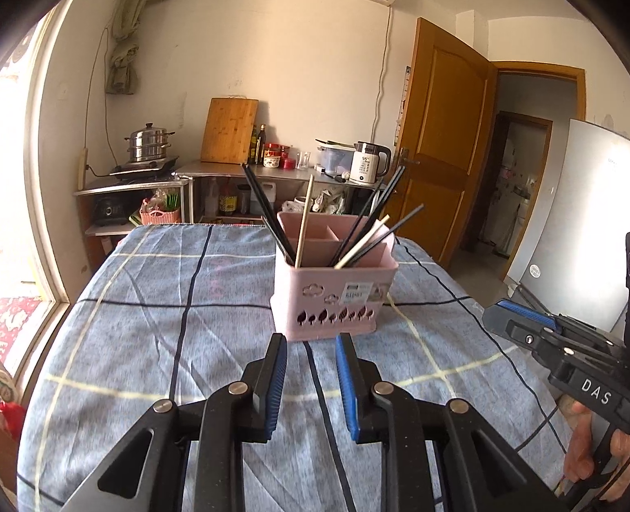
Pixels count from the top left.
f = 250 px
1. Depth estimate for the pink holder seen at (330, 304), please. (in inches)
12.1
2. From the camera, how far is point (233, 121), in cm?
135.6
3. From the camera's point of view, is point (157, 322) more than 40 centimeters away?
no
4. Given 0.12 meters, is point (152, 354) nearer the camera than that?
no
